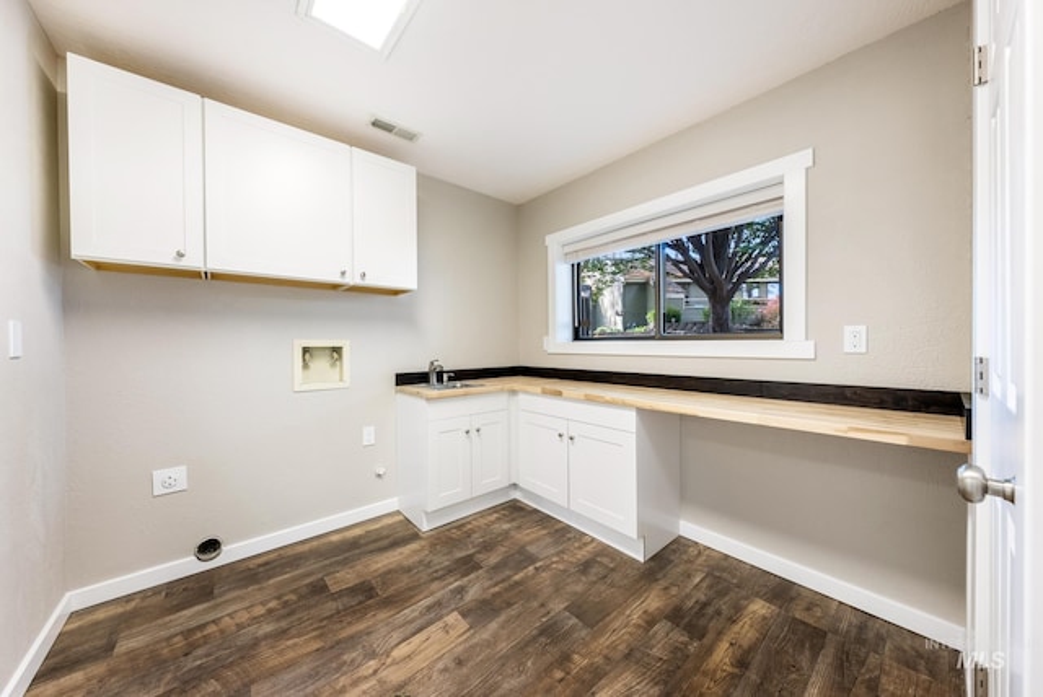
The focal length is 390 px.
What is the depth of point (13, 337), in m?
1.30
